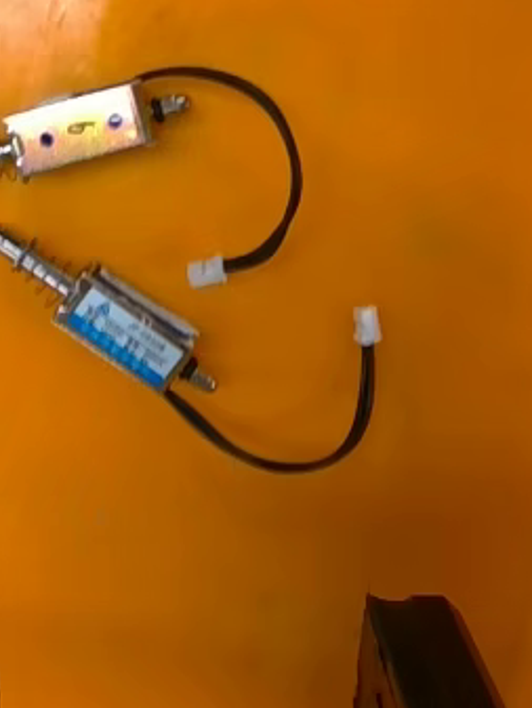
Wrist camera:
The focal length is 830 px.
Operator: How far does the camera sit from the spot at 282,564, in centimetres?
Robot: roughly 22.1 cm
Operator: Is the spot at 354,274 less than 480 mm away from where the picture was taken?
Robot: yes
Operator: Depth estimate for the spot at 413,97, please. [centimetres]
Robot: roughly 19.1 cm
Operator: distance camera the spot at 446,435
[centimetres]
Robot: roughly 21.6 cm
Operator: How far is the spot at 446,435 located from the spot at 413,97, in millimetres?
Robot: roughly 84 mm
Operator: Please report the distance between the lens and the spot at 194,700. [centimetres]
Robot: roughly 23.0 cm
